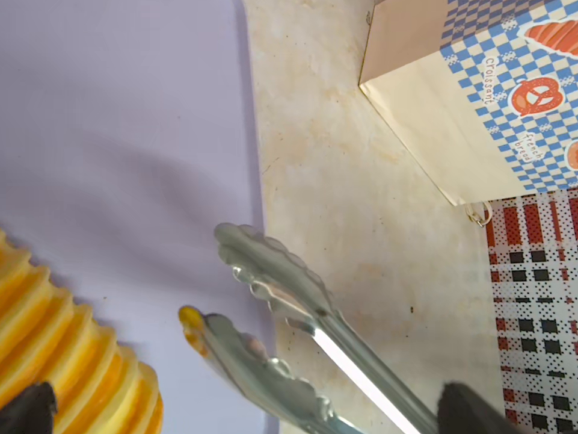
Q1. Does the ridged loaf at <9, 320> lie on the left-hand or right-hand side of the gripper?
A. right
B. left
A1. B

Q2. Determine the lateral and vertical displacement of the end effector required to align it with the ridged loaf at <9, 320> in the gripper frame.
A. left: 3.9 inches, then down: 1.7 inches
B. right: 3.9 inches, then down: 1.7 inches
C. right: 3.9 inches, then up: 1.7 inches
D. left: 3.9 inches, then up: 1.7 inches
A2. A

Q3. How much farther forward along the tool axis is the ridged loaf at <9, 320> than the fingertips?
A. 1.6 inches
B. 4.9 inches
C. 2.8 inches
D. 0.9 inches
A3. C

